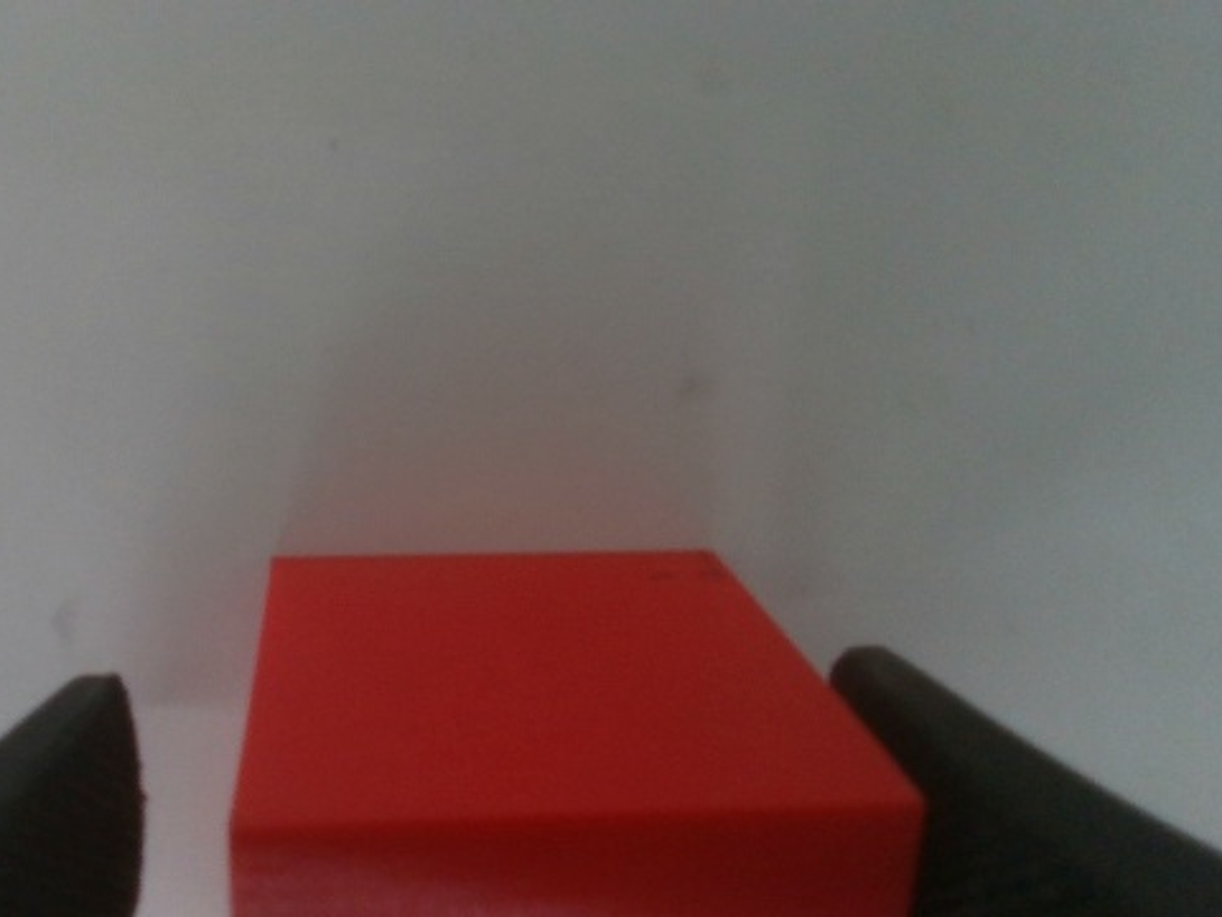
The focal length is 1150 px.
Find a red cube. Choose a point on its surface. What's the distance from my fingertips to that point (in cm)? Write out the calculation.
Where the fingertips would meet: pixel (504, 741), depth: about 11.9 cm
Red cube: pixel (563, 727), depth: about 9.7 cm
Forward = object depth - fingertip depth = 9.7 - 11.9 = -2.2 cm
Right of the fingertips: about 0.4 cm
Down from the fingertips: about -0.7 cm
Total distance = sqrt(forward^2 + right^2 + down^2) = sqrt((-2.2)^2 + 0.4^2 + (-0.7)^2) = 2.3 cm
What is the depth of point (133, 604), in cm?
13.4
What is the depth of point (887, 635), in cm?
14.4
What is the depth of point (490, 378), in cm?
13.1
